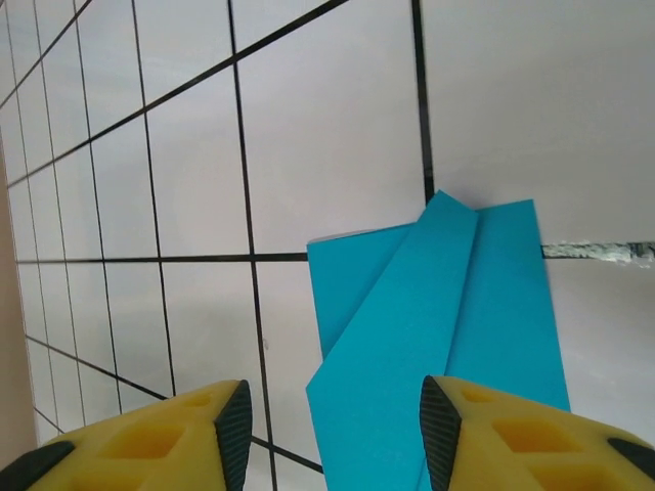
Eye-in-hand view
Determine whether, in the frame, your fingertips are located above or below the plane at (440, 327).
Below
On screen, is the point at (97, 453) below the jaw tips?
Yes
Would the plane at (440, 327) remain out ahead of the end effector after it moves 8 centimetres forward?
No
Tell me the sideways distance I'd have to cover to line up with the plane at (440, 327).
Right 1.4 inches
